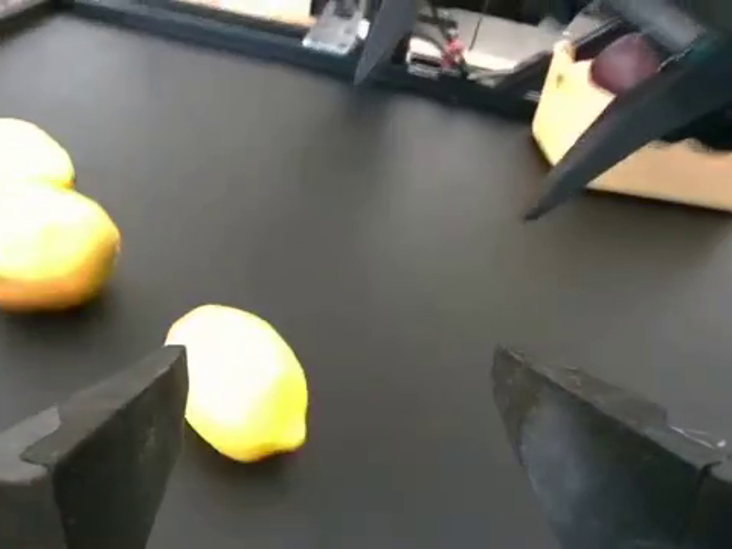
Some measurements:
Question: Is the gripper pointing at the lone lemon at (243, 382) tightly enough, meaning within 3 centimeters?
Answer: no

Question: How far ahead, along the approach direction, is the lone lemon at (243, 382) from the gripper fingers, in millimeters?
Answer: Something like 67 millimeters.

